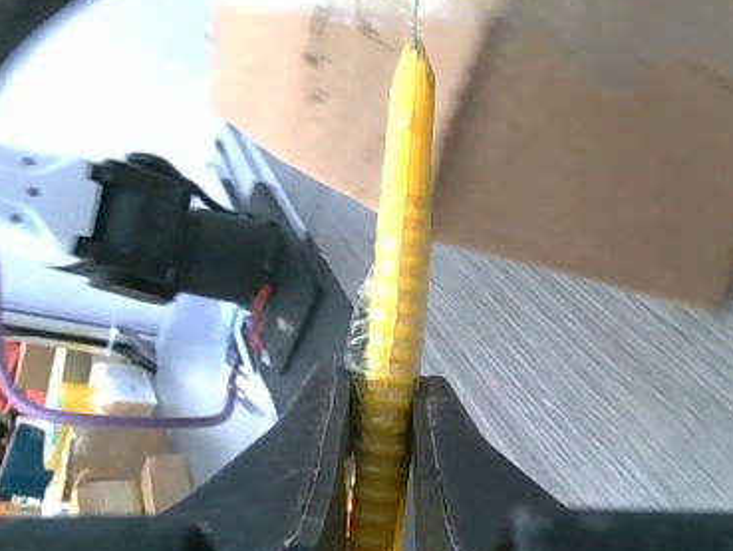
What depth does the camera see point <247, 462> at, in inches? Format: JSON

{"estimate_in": 3.7}

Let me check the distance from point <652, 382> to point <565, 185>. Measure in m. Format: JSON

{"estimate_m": 0.087}

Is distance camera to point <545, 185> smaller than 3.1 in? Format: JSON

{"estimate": false}

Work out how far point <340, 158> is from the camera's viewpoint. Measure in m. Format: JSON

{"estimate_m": 0.228}

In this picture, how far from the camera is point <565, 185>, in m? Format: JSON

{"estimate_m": 0.185}

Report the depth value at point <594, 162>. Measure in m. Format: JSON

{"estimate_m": 0.186}

